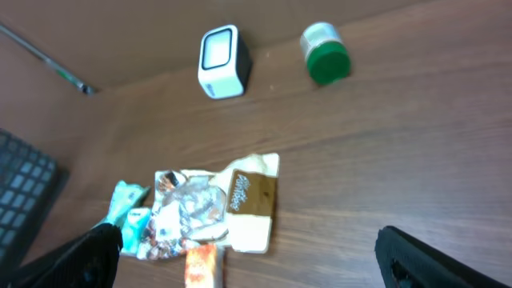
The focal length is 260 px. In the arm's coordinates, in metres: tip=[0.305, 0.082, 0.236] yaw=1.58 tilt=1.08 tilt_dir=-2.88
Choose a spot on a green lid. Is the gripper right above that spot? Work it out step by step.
Green lid: at (328, 61)
Spot straight below the gripper: below the picture
Gap right in the picture ≈ 0.035 m
Gap up in the picture ≈ 0.309 m
Picture right, in the arm's axes = (cos(yaw), sin(yaw)) = (cos(1.58), sin(1.58)) = (-0.009, 1.000)
Picture up, in the arm's axes = (-sin(yaw), cos(yaw)) = (-1.000, -0.009)
Move = gap right · picture right + gap up · picture up = 0.035 · (-0.009, 1.000) + 0.309 · (-1.000, -0.009) = (-0.309, 0.032) m
New position = tip + move = (0.305, 0.082) + (-0.309, 0.032) = (-0.004, 0.114) m
Distance to move = √((-0.309)² + 0.032²) = 0.311 m
Lined up (within 0.02 m)? 0.311 ≥ 0.02, so no
